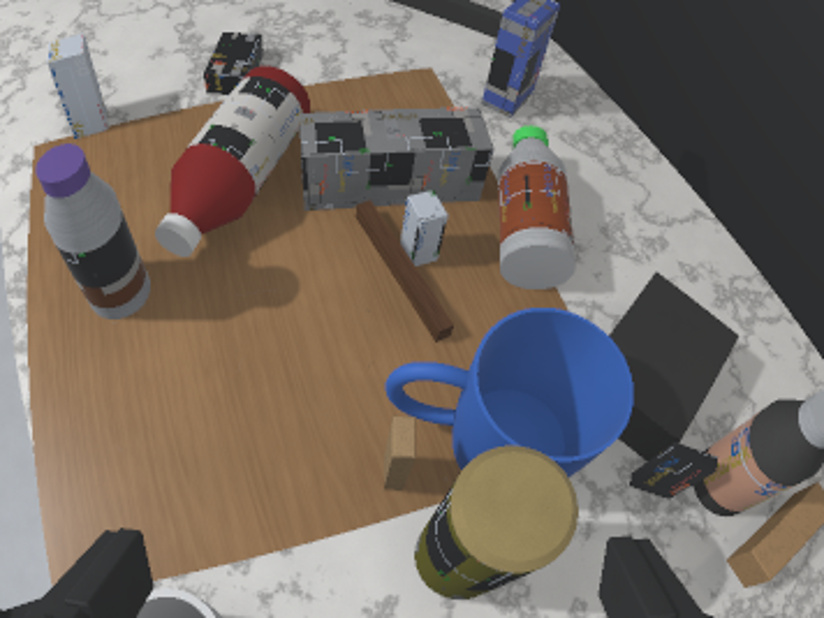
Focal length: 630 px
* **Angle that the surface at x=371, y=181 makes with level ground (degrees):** 90°
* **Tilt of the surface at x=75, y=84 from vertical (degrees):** 0°
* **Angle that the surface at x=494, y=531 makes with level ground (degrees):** 0°
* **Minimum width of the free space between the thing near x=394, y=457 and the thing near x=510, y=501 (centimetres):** 2.6 centimetres
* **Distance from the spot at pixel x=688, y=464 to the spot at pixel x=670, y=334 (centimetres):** 9.7 centimetres
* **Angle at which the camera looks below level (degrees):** 58°
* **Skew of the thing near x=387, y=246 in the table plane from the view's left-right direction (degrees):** 60°
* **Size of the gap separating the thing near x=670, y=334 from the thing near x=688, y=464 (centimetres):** 1.0 centimetres
